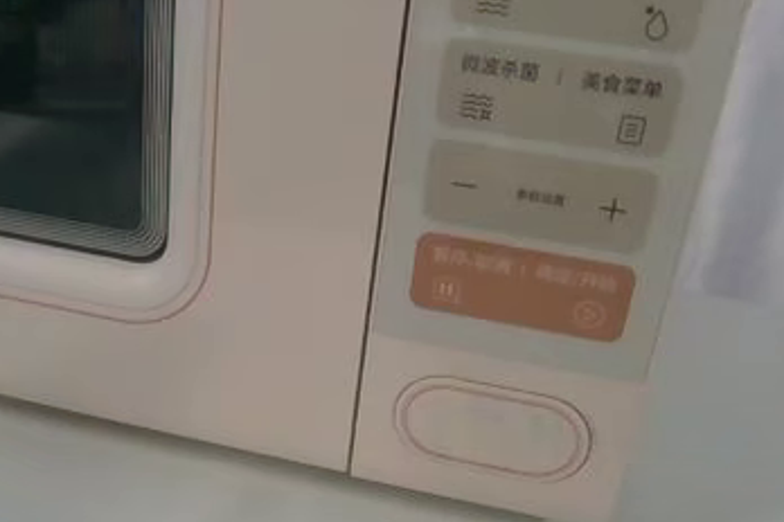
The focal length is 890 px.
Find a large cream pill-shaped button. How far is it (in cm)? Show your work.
Pixel: (490, 428)
Endpoints: (396, 411), (589, 447)
Size in pixels = √((589 − 396)² + (447 − 411)²) = 196 px
Actual size ≈ 5.7 cm
Depth = focal length × actual size / size in pixels = 890 × 5.7 / 196 = 25.9 cm
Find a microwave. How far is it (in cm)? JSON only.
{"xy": [235, 77], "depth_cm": 24.1}
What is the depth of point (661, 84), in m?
0.217
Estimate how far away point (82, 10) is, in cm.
24.8
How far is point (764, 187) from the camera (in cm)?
52.4
